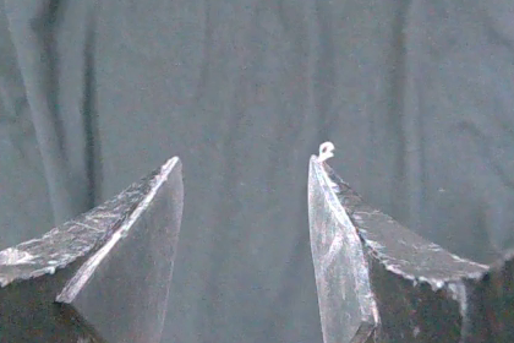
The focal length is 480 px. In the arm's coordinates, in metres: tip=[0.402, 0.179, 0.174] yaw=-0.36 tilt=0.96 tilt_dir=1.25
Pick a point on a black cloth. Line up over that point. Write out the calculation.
Black cloth: at (50, 52)
Spot straight below the gripper: (270, 160)
Offset right in the image ≈ -0.145 m
Offset up in the image ≈ 0.070 m
Image right, in the arm's axes = (cos(yaw), sin(yaw)) = (cos(-0.36), sin(-0.36)) = (0.936, -0.352)
Image up, in the arm's axes = (-sin(yaw), cos(yaw)) = (0.352, 0.936)
Move = offset right · image right + offset up · image up = -0.145 · (0.936, -0.352) + 0.070 · (0.352, 0.936) = (-0.111, 0.117) m
New position = tip + move = (0.402, 0.179) + (-0.111, 0.117) = (0.291, 0.296) m
Distance to move = √((-0.111)² + 0.117²) = 0.161 m
Lined up to begin with (within 0.02 m)? 0.161 ≥ 0.02, so no
